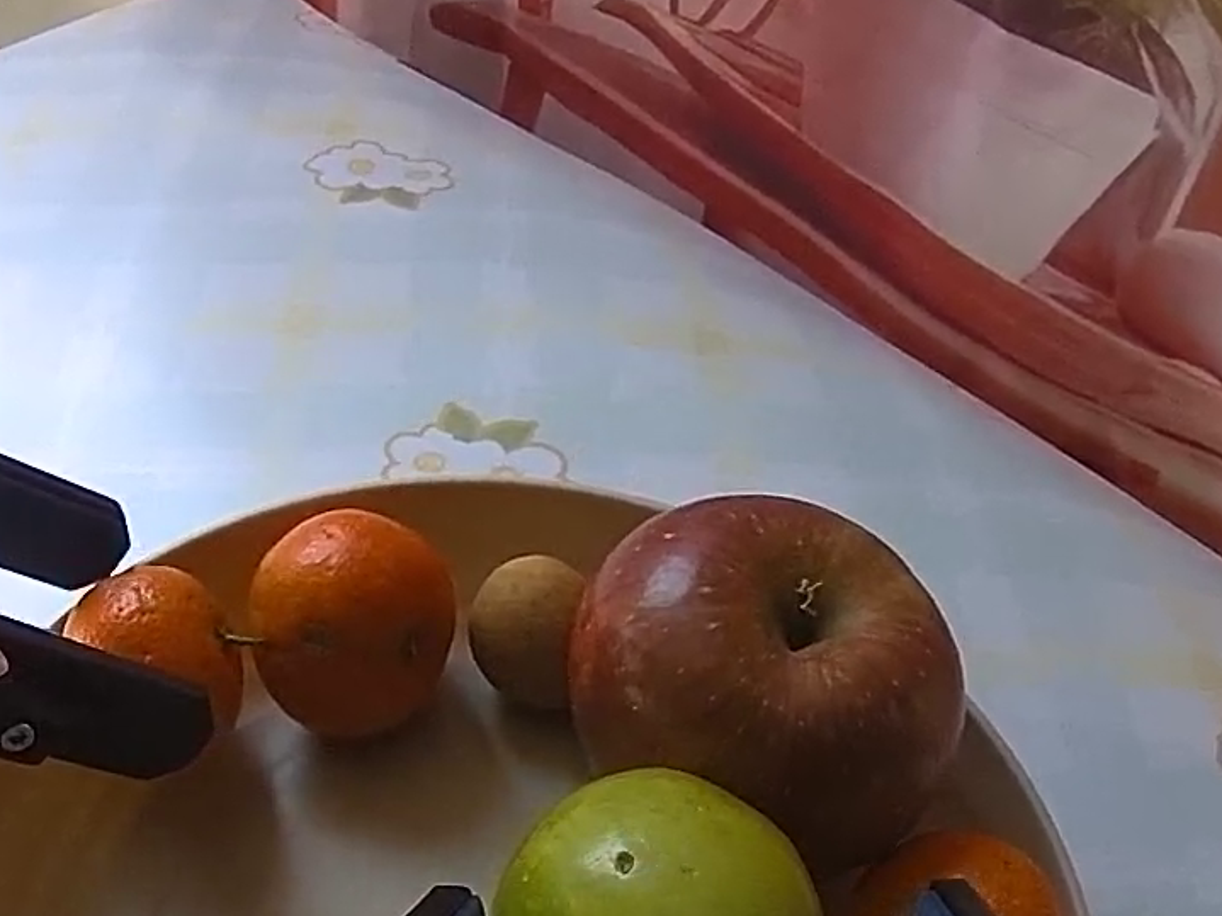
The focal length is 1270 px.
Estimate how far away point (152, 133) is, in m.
0.367
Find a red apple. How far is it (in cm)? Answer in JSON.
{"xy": [758, 646], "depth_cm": 19.1}
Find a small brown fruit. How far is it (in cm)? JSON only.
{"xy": [522, 616], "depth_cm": 22.8}
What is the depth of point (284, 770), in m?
0.222
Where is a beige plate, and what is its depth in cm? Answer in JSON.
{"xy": [286, 847], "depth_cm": 21.2}
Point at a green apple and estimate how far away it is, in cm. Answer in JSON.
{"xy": [655, 915], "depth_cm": 13.1}
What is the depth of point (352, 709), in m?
0.215
